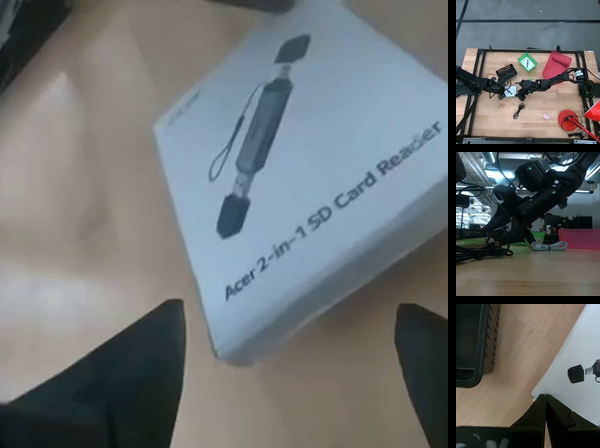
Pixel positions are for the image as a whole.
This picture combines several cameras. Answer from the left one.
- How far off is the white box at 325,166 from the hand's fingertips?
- 4.2 cm.
